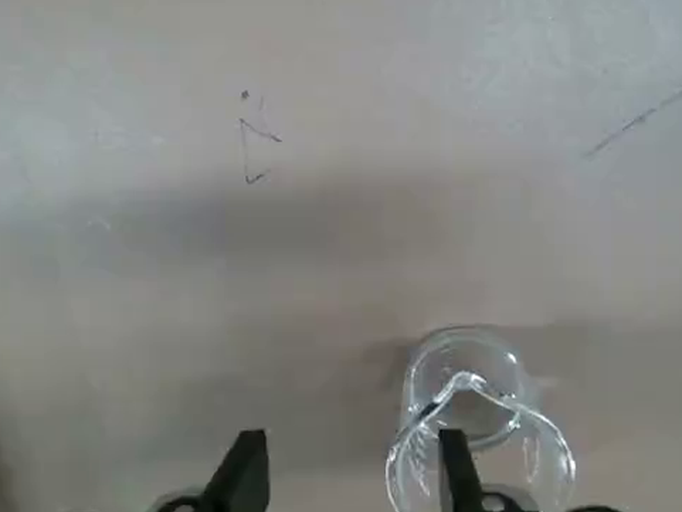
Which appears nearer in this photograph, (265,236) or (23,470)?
(265,236)

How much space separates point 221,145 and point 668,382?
178 mm

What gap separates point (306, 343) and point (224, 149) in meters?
0.075

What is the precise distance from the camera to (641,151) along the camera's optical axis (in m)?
0.171

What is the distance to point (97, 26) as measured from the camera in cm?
18.9

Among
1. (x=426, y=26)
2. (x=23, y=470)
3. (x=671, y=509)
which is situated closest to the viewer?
(x=426, y=26)

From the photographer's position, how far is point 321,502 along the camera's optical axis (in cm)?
21.7

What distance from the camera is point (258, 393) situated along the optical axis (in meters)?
0.211

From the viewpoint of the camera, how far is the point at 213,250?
20.1cm

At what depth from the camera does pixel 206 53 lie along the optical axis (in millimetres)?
186

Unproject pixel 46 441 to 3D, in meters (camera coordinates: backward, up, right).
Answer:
(-0.230, -0.075, -0.119)

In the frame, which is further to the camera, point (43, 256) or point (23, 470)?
point (23, 470)

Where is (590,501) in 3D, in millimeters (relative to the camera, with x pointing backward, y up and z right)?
(-200, -93, 95)

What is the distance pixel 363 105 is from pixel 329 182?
0.092 ft

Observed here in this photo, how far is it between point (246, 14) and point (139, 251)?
9.1 cm

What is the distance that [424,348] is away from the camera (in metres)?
0.195

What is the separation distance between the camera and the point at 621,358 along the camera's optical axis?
186mm
